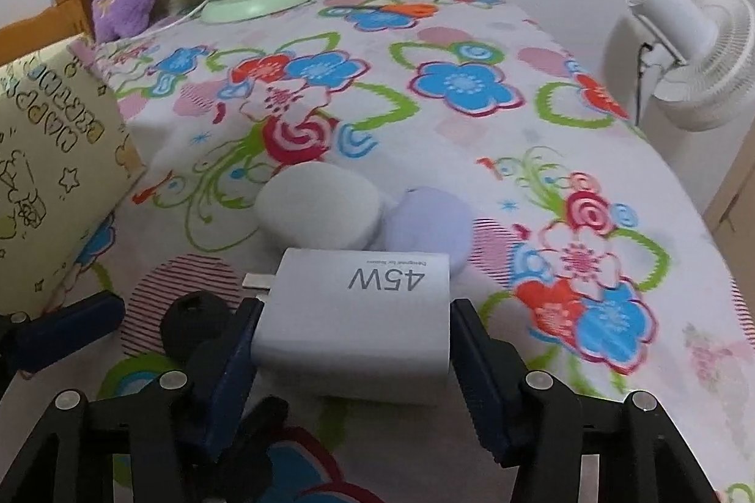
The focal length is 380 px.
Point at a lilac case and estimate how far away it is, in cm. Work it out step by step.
Location: (430, 223)
Endpoints: (387, 211), (473, 242)
Span in pixels = sqrt((473 - 387)**2 + (242 - 211)**2) = 91 px
Actual span ~ 3.8 cm
Distance from the camera = focal length * actual span / span in pixels = 380 * 3.8 / 91 = 15.9 cm
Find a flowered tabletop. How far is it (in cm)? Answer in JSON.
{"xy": [482, 135], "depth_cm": 20.8}
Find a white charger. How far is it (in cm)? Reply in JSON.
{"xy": [360, 318], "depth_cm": 10.2}
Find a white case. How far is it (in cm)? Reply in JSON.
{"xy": [320, 214], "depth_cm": 15.1}
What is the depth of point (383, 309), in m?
0.103
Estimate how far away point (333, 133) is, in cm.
21.9
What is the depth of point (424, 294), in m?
0.106
